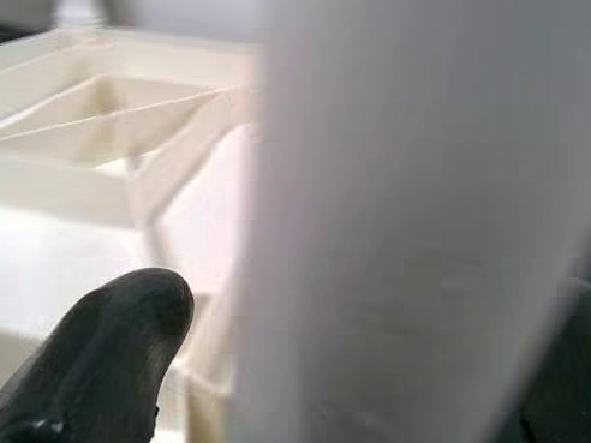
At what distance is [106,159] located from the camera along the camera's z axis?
0.359 meters

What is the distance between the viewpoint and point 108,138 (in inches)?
14.70

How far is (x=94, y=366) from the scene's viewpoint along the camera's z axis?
0.064m

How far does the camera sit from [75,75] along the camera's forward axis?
47.1 cm

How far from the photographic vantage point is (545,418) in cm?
7.1

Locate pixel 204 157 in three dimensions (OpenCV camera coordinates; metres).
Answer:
(-0.070, -0.049, 0.374)

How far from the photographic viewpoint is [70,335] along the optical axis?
0.218 ft

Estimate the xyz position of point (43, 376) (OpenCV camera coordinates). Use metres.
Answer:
(-0.032, 0.020, 0.060)

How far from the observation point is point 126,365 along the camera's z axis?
7.0 cm

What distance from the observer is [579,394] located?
0.240 feet

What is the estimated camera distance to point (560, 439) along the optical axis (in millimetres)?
70

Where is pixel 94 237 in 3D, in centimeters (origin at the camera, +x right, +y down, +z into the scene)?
(-10.9, 0.9, 26.1)
